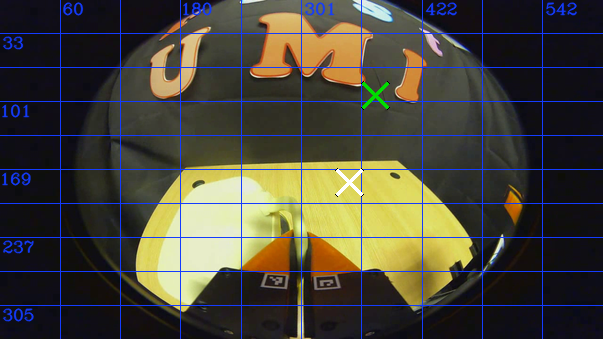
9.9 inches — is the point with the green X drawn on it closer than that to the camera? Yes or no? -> No
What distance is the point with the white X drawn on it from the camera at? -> Approx. 21.3 inches
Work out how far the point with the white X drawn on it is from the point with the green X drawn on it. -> Approx. 15.2 inches
